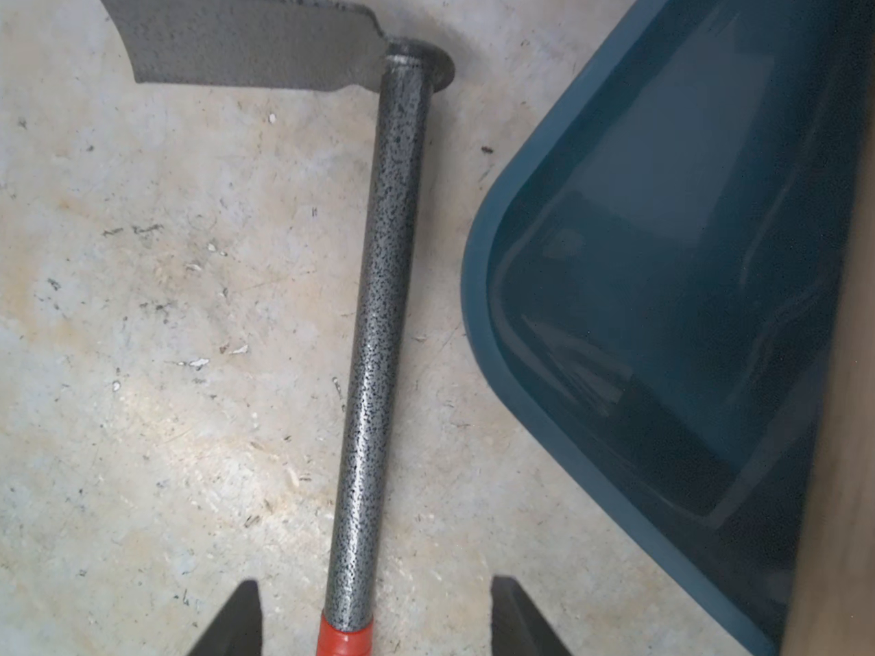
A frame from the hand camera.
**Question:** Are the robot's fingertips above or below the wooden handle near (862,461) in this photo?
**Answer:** The robot's fingertips appear below the wooden handle near (862,461) in the photo.

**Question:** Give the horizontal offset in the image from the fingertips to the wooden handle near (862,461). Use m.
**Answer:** Approximately 0.145 m right.

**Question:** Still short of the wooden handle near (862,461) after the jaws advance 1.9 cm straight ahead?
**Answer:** yes

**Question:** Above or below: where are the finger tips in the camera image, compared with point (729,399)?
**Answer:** The finger tips appear below point (729,399) in the camera image.

